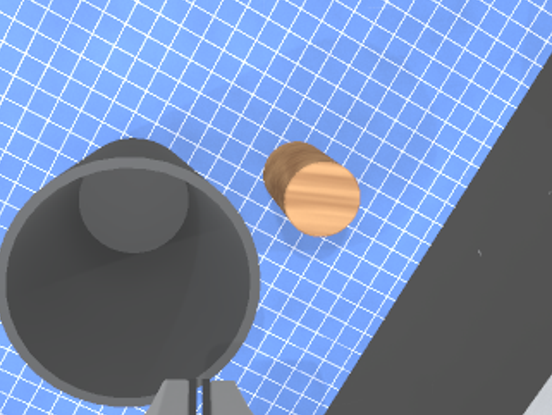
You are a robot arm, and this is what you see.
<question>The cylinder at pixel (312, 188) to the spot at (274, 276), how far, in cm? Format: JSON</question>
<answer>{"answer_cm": 7}</answer>
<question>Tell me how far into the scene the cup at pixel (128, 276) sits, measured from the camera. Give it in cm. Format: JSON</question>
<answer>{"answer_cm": 27}</answer>
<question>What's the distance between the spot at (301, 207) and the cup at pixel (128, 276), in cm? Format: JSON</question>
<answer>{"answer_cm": 7}</answer>
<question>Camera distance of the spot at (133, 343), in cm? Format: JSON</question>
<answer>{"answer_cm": 22}</answer>
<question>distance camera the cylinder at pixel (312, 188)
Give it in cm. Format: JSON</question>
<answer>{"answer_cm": 25}</answer>
